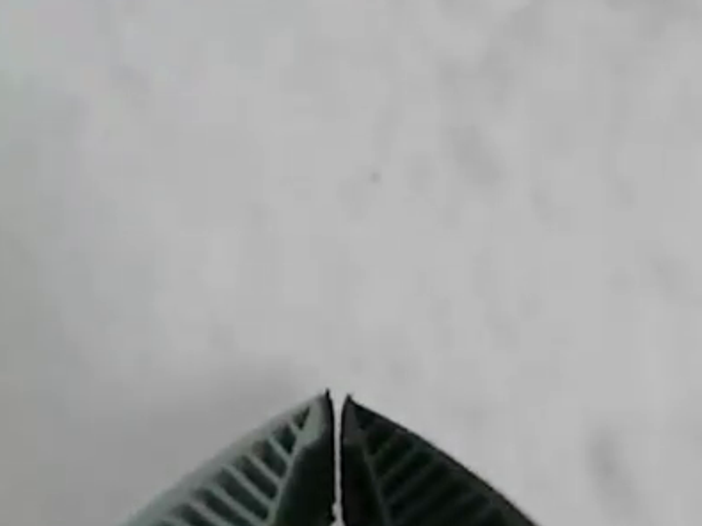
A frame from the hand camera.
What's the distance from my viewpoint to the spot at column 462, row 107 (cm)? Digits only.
16.6

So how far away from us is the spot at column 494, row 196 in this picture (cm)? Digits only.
16.3

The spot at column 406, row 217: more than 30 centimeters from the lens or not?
nope

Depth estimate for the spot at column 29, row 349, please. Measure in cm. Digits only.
17.2

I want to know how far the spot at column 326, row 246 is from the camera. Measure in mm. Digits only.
168

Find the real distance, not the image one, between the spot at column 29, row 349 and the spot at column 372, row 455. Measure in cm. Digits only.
9.0

